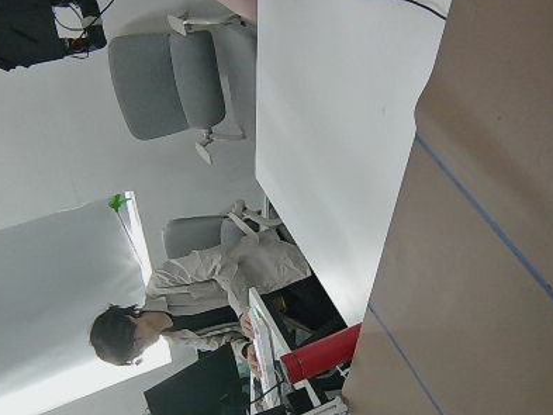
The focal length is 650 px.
- What's the depth of point (443,238) in this frame, in m? Answer in a sentence.
- Point (443,238) sits 0.847 metres from the camera.
- What's the depth of point (391,142) in this frame, in m? Answer in a sentence.
- Point (391,142) sits 1.109 metres from the camera.
- What's the depth of point (2,49) in this frame, in m? Answer in a sentence.
- Point (2,49) sits 1.194 metres from the camera.
